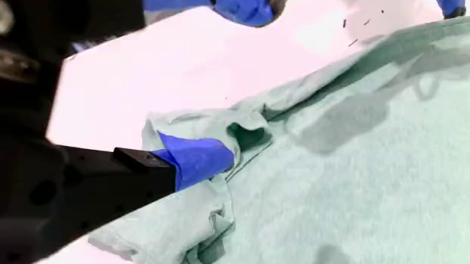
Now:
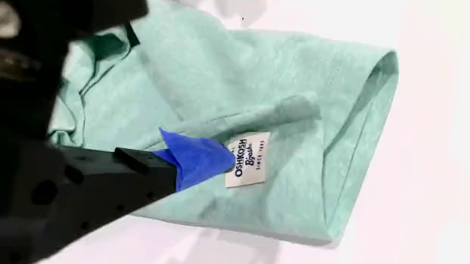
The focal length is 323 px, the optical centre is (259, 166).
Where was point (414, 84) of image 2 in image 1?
out of view
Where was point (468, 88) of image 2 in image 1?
out of view
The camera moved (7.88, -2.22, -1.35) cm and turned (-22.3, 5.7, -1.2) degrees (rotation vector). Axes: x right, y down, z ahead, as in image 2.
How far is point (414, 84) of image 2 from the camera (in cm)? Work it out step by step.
Match in image 1: out of view, so can't triangulate
Depth by eye ~ 12.8 cm
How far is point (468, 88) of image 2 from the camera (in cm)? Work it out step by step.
Match in image 1: out of view, so can't triangulate
Depth by eye ~ 12.1 cm
